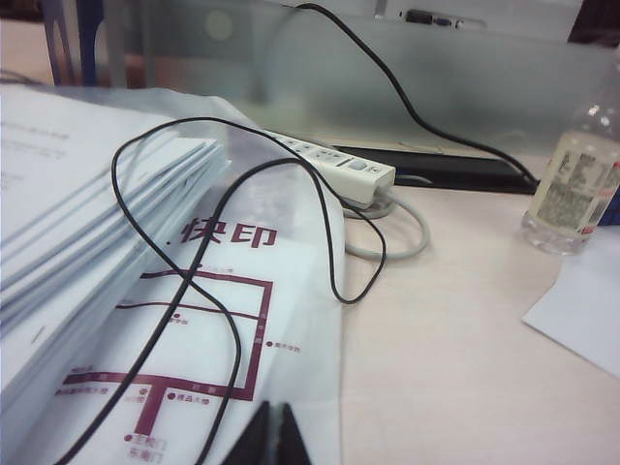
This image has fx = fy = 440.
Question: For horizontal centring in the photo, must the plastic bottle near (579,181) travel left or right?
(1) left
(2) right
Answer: 1

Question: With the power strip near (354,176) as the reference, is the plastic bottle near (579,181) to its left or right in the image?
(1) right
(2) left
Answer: 1

